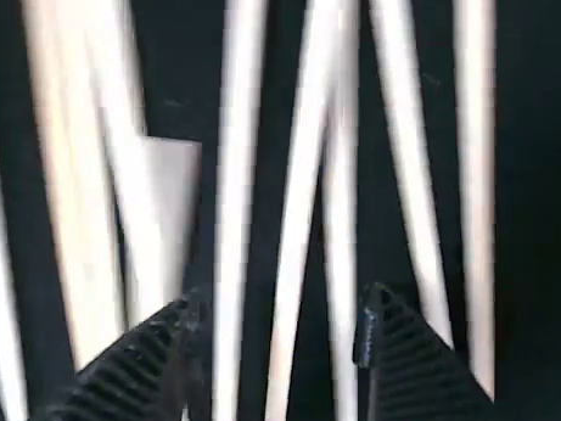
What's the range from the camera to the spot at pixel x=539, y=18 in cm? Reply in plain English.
The depth is 13.7 cm.
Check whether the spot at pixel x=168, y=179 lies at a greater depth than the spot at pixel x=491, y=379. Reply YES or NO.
NO
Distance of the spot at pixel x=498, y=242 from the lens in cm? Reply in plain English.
It's about 15.0 cm away.
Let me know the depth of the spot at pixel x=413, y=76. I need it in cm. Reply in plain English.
Approximately 13.8 cm.
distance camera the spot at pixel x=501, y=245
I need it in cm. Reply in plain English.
Roughly 15.1 cm.
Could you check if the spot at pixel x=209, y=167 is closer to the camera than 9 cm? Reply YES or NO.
NO
